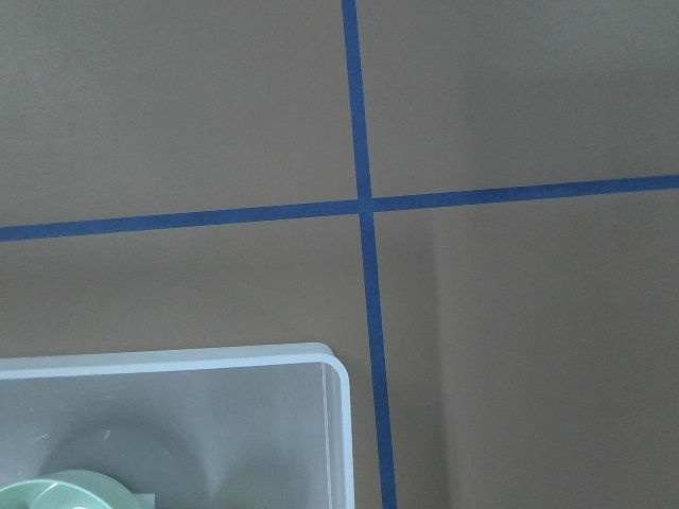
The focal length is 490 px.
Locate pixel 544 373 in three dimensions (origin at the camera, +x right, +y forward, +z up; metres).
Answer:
(0.141, 0.340, -0.080)

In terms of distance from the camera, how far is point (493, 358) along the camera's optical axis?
340mm

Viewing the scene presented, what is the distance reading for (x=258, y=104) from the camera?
345mm

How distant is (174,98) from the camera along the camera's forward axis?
1.134ft

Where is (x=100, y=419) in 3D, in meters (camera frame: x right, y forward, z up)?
(-0.164, 0.338, -0.111)

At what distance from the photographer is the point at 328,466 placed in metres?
0.338

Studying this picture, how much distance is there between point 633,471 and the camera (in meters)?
0.338

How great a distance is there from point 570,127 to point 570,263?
9.5 centimetres

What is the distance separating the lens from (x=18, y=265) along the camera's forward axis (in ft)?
1.123

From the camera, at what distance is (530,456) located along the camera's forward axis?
338mm

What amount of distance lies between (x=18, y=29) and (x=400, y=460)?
0.404m

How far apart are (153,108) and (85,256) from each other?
11.3 cm

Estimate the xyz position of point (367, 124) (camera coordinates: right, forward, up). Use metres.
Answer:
(0.019, 0.345, 0.093)

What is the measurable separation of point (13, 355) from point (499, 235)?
34.7 centimetres

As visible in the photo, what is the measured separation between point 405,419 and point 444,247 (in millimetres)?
121

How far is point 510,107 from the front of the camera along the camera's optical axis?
1.131 ft

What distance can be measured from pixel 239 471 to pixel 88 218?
0.666 ft

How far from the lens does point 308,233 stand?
343mm
